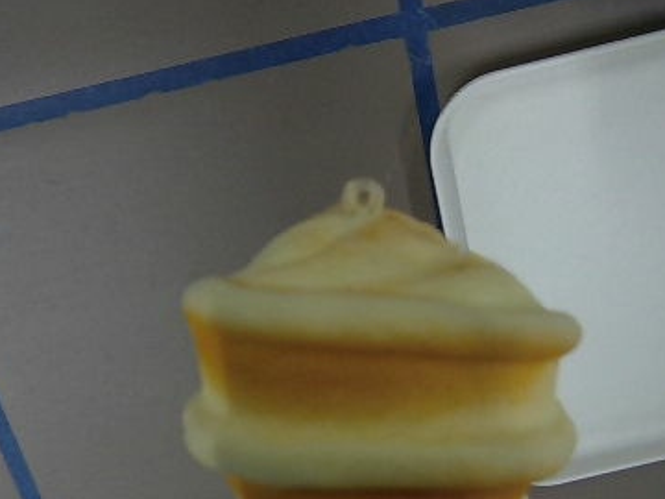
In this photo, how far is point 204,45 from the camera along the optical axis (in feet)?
1.20

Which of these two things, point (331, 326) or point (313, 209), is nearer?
point (331, 326)

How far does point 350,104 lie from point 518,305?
0.27 metres

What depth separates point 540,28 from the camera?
37.5cm

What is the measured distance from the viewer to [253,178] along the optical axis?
0.39 m

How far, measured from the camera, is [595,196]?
1.326 feet

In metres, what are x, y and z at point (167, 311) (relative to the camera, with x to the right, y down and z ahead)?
(-0.080, 0.030, 0.412)

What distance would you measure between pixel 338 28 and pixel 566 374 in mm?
210

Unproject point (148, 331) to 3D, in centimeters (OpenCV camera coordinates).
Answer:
(-9.0, 4.0, 41.5)

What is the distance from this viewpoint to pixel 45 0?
35.4 centimetres

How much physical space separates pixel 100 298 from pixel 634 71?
26.6cm

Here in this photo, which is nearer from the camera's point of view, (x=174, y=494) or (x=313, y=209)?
(x=313, y=209)

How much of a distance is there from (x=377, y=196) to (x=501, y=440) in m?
0.28

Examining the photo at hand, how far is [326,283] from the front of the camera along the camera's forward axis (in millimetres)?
120

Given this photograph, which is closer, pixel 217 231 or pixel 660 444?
pixel 217 231

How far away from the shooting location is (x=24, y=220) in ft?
1.27

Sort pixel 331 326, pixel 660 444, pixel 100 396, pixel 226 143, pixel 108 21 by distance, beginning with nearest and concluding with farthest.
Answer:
pixel 331 326 → pixel 108 21 → pixel 226 143 → pixel 100 396 → pixel 660 444

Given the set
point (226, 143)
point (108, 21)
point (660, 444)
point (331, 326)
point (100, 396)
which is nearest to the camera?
point (331, 326)

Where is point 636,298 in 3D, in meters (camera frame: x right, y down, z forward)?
(0.151, 0.024, 0.426)

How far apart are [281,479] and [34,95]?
0.30m

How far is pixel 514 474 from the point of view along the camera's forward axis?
0.397ft

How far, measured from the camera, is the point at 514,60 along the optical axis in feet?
1.25

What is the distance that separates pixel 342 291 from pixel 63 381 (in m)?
0.34
